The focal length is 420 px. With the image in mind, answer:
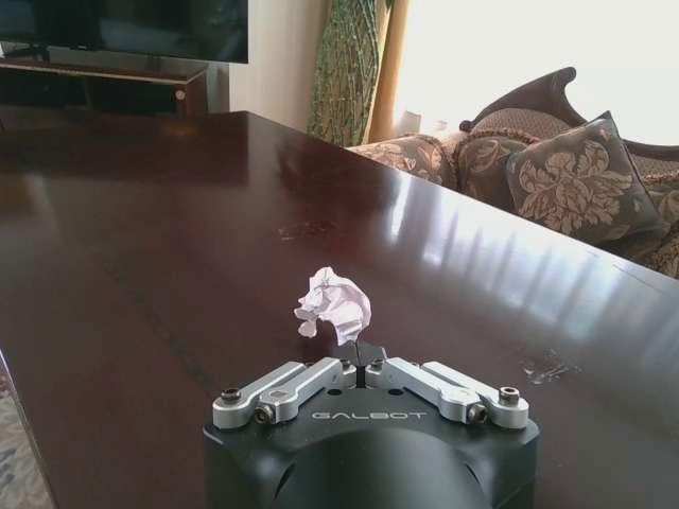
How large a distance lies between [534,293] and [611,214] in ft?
3.258

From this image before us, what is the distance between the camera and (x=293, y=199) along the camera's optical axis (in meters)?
0.433

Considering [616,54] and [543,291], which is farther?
[616,54]

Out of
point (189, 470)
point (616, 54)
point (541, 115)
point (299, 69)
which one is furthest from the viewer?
point (299, 69)

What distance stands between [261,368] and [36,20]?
2.456 meters

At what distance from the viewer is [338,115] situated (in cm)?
207.3

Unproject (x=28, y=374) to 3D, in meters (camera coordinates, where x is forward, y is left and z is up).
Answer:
(0.209, 0.157, -0.060)

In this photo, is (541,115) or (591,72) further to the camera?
(591,72)

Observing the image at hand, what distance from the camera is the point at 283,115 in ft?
9.051

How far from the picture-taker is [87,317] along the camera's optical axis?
251 millimetres

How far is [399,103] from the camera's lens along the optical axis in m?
2.576

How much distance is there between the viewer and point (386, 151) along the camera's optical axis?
136.5cm

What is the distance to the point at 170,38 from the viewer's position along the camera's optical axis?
202.3 cm

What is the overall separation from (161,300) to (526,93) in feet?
5.304

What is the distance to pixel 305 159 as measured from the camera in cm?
54.6

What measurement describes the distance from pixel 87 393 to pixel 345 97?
6.658ft

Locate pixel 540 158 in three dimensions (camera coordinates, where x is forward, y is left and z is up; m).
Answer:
(1.237, -0.611, 0.297)
